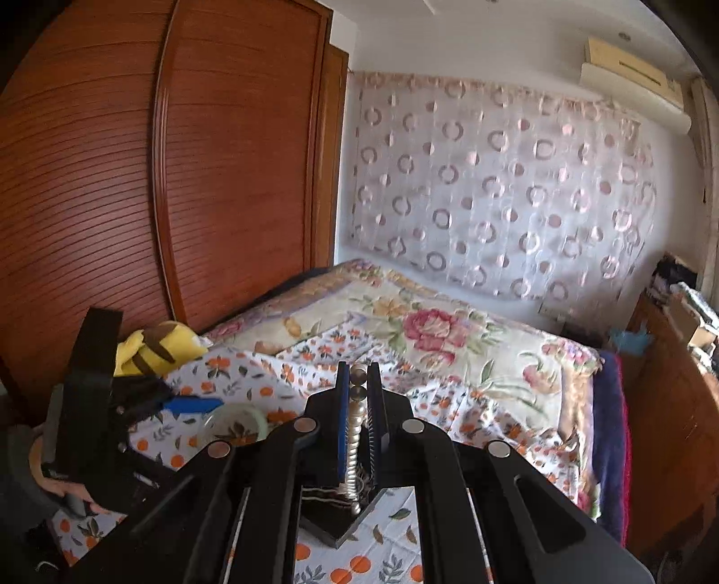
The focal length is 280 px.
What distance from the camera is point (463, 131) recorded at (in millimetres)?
1499

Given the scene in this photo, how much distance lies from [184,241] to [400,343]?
82.9 centimetres

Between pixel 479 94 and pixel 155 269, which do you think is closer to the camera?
pixel 155 269

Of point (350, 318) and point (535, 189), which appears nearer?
point (350, 318)

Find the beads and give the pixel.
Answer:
(355, 431)

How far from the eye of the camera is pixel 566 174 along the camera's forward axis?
4.046 feet

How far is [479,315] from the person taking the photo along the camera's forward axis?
1.152m

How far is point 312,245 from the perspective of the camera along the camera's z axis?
1.355 metres

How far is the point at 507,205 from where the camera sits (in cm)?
155.2

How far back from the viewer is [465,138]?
4.957 feet

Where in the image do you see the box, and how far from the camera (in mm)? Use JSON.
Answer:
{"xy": [333, 517], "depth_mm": 199}

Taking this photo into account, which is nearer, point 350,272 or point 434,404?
point 434,404

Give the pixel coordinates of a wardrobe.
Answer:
[113, 202]

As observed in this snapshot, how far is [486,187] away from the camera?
1583 mm

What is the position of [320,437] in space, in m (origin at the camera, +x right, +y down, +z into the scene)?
(-0.012, 0.041, 0.078)

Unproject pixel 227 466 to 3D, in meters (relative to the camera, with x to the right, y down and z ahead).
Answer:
(-0.036, 0.045, 0.061)

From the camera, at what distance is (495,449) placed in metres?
0.066

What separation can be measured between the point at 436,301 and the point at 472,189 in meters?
0.950

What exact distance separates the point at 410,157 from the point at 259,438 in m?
1.970

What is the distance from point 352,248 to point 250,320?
5.177 ft
